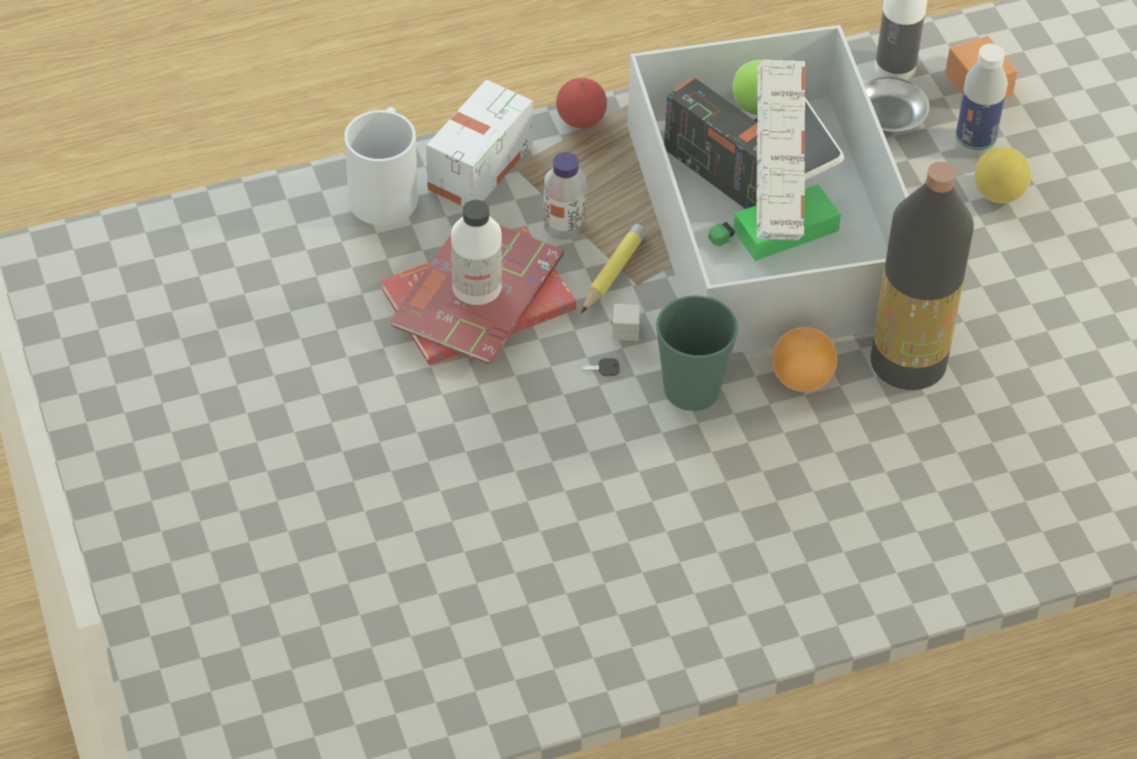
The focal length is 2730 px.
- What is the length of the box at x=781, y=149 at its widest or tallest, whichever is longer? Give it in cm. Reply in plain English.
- 20 cm.
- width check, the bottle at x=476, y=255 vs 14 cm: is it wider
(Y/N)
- N
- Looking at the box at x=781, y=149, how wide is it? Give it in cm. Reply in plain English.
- It's about 5 cm across.
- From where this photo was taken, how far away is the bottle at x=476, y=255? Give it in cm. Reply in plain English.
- It's roughly 307 cm from the lens.
